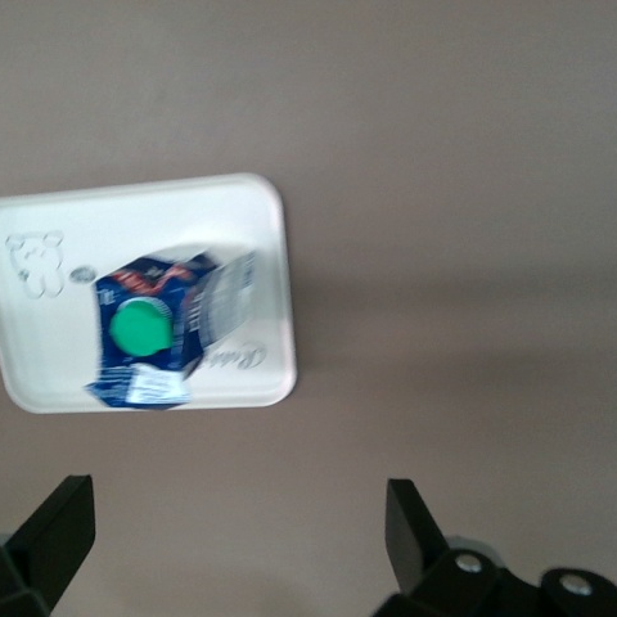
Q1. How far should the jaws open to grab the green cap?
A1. 43 mm

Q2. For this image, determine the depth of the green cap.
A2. 322 mm

